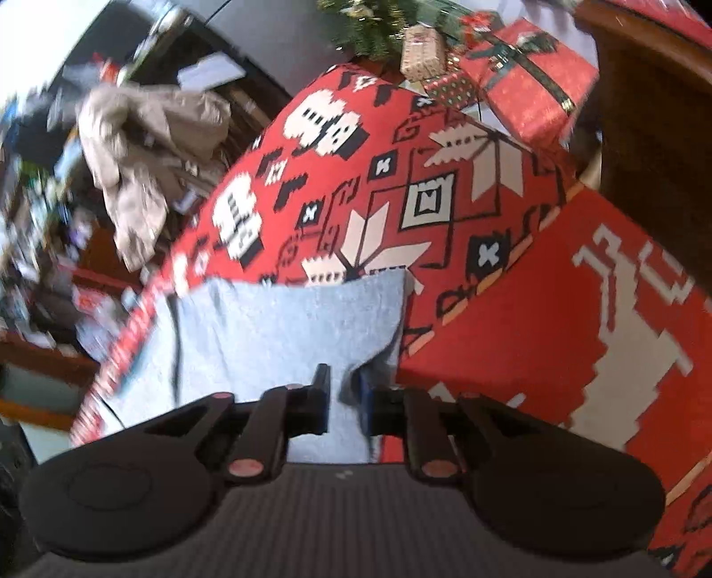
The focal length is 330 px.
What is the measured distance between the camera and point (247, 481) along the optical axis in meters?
0.05

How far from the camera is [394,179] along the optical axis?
208 mm

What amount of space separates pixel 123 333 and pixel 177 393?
26.9cm

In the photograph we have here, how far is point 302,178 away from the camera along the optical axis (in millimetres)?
271

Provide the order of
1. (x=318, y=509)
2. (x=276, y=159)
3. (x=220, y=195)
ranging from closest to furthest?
(x=318, y=509), (x=276, y=159), (x=220, y=195)

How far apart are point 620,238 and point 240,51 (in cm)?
141.9

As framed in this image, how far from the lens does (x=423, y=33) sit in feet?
2.40

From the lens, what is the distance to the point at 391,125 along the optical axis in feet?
0.74

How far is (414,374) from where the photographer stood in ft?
0.52

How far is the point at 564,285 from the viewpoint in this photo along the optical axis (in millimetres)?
126

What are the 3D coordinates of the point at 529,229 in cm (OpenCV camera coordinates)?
(9.3, -3.2, 14.4)

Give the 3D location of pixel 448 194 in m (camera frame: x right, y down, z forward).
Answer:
(0.061, -0.057, 0.179)

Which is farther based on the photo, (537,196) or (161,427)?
(537,196)

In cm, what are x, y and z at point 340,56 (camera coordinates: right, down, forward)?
(-1.0, -106.5, 121.0)

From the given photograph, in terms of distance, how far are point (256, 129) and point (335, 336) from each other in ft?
4.94

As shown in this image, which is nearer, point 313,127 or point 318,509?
point 318,509

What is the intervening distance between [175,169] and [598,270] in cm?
102.1

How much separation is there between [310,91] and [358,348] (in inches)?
11.78

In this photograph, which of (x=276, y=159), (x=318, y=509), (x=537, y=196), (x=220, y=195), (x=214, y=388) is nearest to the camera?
(x=318, y=509)

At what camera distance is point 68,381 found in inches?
83.43

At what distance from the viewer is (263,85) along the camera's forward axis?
1.21 meters

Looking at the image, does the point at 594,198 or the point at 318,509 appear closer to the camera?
the point at 318,509

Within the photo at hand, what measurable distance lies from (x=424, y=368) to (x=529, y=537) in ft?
0.41
